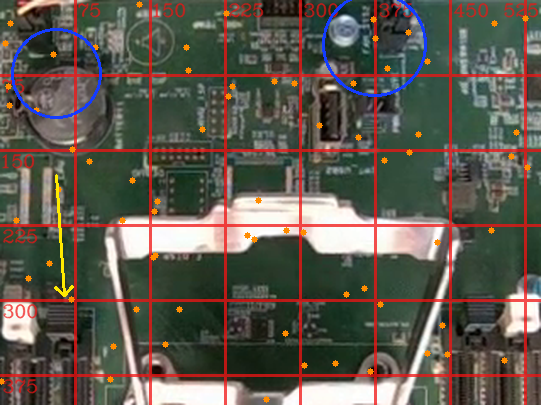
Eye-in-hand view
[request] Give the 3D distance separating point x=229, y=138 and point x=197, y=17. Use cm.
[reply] It's about 3.3 centimeters.
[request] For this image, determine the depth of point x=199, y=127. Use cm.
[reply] 17.6 centimeters or so.
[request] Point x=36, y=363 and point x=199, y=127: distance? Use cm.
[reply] The distance is about 7.2 centimeters.
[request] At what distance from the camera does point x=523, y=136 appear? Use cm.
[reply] The camera is 17.9 centimeters from point x=523, y=136.
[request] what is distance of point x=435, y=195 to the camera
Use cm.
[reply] That's 17.5 centimeters.
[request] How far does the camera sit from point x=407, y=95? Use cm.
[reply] 18.0 centimeters or so.
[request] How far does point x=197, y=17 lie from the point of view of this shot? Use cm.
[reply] That's 18.1 centimeters.
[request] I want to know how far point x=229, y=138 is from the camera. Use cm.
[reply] It's roughly 17.5 centimeters from the lens.
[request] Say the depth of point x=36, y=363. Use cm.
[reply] Point x=36, y=363 sits about 15.8 centimeters away.
